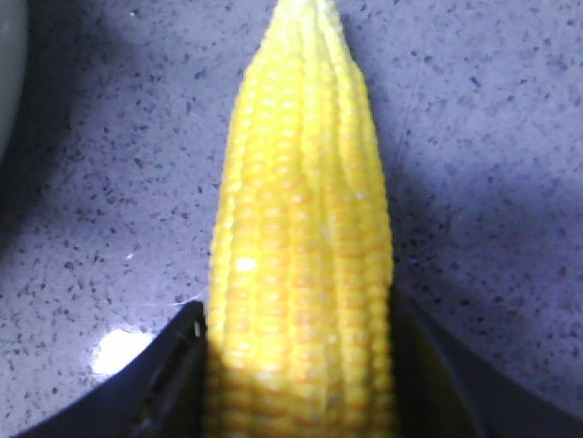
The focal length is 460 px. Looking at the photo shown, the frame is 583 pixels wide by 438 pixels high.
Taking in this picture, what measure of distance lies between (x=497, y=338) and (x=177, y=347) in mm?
95

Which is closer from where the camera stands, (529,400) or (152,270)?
(529,400)

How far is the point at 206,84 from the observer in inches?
6.48

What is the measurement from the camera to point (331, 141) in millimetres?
104

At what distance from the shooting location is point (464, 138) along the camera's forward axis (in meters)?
0.148

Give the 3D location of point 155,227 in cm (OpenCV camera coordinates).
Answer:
(-4.6, 0.3, 15.6)

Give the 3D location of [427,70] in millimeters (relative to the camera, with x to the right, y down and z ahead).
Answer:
(45, -50, 154)

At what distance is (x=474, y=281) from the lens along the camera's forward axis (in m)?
0.140

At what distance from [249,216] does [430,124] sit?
0.268 feet

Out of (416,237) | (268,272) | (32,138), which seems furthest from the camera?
(32,138)

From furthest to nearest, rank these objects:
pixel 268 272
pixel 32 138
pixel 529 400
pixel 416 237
pixel 32 138
pixel 416 237
pixel 268 272
pixel 529 400

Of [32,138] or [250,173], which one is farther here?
[32,138]

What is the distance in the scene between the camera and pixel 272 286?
3.57 inches

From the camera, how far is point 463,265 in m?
0.141

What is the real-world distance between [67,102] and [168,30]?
0.151 ft

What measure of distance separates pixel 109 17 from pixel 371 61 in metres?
0.101

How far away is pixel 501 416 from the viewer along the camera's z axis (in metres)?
0.065

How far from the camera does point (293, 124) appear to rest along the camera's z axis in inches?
4.11

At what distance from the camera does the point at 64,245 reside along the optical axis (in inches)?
6.27

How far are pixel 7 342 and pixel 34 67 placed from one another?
0.330ft

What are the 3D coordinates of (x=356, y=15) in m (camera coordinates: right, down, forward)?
(0.023, -0.072, 0.162)

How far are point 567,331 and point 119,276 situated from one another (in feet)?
0.453
